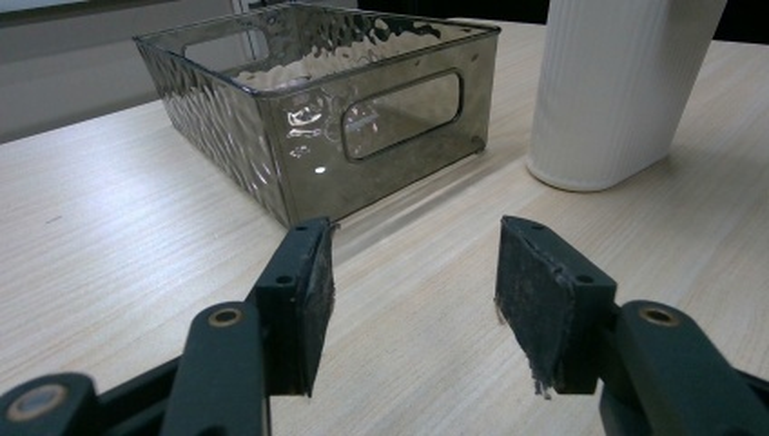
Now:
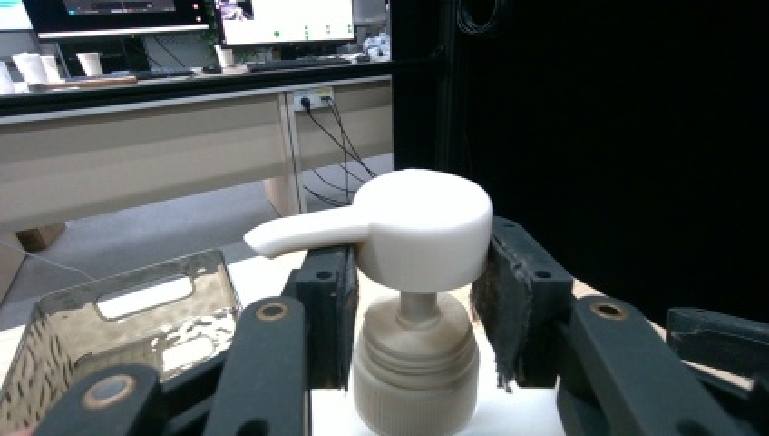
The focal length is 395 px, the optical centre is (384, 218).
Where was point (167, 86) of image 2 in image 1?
out of view
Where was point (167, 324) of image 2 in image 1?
hidden
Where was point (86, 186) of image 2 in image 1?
[30, 102]
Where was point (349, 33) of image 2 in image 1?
out of view
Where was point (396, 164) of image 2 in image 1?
hidden
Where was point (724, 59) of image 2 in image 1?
out of view
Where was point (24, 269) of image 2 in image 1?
out of view
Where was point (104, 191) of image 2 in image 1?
[53, 108]
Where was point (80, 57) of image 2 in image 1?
out of view
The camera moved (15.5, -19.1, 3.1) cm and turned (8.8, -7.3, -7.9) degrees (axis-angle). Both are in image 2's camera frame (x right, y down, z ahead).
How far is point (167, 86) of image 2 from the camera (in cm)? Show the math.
Same point in image 1: out of view, so can't triangulate
Depth: about 98.9 cm
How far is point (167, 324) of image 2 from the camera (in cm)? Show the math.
Same point in image 1: hidden, so can't triangulate
Depth: about 40.6 cm
